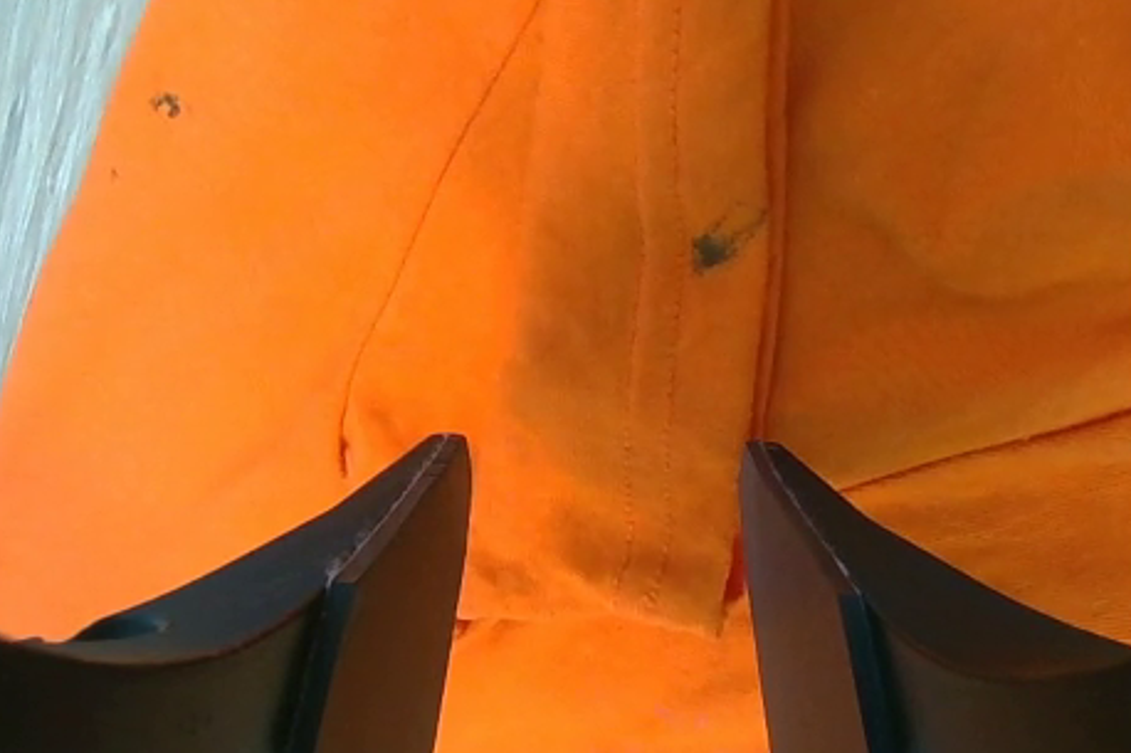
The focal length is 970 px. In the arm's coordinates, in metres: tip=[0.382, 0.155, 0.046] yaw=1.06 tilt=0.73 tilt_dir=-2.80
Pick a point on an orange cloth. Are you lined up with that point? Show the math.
Orange cloth: pixel (914, 119)
Where the gripper would land, going straight down: (632, 445)
Gap right in the picture ≈ 0.035 m
Gap up in the picture ≈ 0.054 m
Picture right, in the arm's axes = (cos(yaw), sin(yaw)) = (cos(1.06), sin(1.06)) = (0.489, 0.872)
Picture up, in the arm's axes = (-sin(yaw), cos(yaw)) = (-0.872, 0.489)
Move = gap right * picture right + gap up * picture up = 0.035 * (0.489, 0.872) + 0.054 * (-0.872, 0.489) = (-0.030, 0.057) m
New position = tip + move = (0.382, 0.155) + (-0.030, 0.057) = (0.352, 0.212) m
Distance to move = sqrt((-0.030)^2 + 0.057^2) = 0.064 m
Lined up (within 0.02 m)? 0.064 >= 0.02, so no
